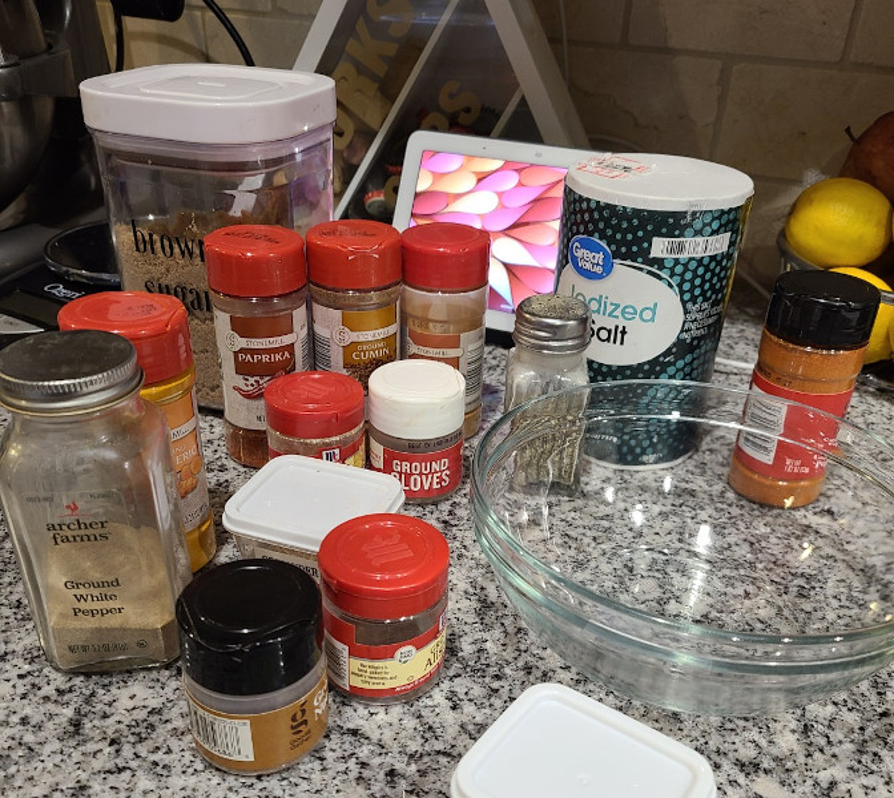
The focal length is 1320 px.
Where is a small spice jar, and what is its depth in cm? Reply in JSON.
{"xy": [161, 390], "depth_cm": 53.0}
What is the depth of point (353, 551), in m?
0.499
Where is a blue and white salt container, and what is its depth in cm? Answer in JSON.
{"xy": [652, 265], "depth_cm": 59.2}
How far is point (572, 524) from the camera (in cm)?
61.5
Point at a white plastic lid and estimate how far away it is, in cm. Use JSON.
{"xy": [208, 101], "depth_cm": 59.7}
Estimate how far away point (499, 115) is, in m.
0.768
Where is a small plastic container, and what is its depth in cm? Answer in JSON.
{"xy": [205, 170], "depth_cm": 62.3}
